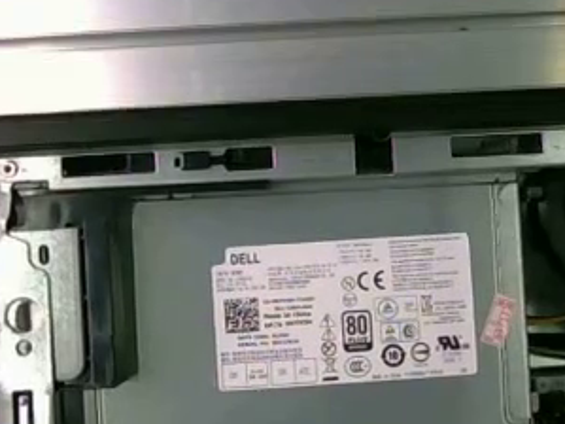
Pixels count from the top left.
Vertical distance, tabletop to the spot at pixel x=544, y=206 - 0.0 cm
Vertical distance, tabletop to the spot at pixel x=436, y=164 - 16.3 cm
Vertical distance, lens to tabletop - 37.7 cm
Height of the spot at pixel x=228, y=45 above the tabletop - 0.0 cm
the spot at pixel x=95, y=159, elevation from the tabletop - 16.3 cm
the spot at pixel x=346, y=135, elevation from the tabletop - 16.4 cm
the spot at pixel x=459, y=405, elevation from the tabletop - 15.2 cm
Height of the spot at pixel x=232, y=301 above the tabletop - 15.3 cm
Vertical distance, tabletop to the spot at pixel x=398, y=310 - 15.3 cm
